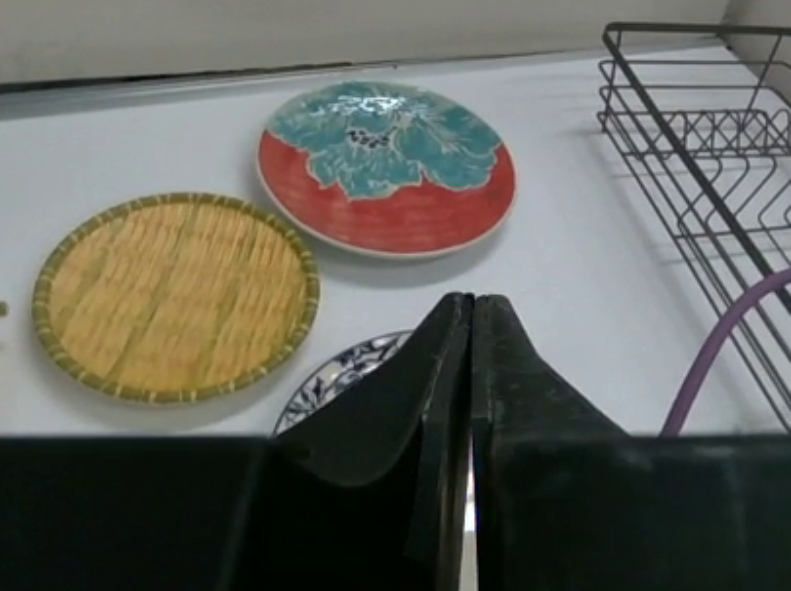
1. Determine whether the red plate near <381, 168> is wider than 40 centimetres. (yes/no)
no
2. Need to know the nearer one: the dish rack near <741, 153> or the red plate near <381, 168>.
the red plate
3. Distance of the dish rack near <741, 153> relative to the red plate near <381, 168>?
39.1 centimetres
